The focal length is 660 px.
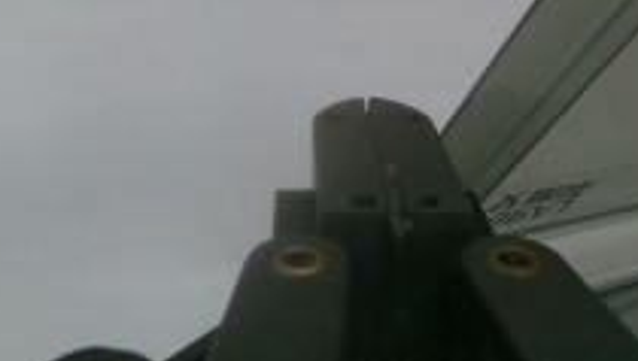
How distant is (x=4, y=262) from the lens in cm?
16.9

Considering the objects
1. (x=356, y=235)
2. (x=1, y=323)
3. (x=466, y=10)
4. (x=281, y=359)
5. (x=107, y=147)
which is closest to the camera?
(x=281, y=359)

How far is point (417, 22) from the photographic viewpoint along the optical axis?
0.825 feet

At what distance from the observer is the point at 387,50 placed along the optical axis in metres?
0.240

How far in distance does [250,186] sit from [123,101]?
47 millimetres

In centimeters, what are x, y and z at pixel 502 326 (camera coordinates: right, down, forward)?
(1.7, 1.3, 6.3)

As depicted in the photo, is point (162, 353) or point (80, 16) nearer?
point (162, 353)

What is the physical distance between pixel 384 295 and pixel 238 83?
0.146m

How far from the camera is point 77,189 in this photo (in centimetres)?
18.3

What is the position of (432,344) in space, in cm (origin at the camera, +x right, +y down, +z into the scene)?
(1.3, 1.9, 8.0)

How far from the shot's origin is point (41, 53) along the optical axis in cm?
20.0

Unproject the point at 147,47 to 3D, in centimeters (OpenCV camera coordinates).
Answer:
(-5.6, -4.4, 21.2)

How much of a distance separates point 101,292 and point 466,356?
12.1 cm

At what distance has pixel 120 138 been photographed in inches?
7.63

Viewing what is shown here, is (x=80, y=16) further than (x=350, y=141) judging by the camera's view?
Yes

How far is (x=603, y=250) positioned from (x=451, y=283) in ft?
0.395

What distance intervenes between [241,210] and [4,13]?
10.0cm

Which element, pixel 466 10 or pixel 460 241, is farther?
pixel 466 10

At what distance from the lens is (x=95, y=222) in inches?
7.08

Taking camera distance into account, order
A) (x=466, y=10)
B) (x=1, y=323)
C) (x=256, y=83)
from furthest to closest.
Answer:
(x=466, y=10)
(x=256, y=83)
(x=1, y=323)

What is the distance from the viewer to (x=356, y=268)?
80 millimetres

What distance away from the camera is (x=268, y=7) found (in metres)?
0.234

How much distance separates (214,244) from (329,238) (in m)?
0.109
